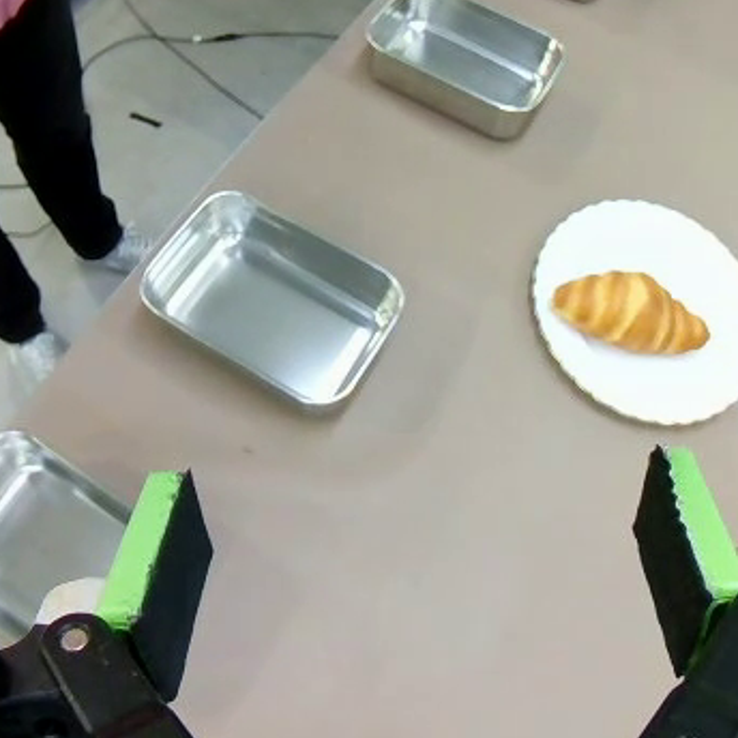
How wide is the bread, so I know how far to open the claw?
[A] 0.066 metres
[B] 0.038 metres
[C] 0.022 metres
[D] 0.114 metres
A
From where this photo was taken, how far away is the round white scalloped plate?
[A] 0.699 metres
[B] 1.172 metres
A
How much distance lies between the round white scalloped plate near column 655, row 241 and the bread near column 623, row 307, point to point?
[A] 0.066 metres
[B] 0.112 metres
B
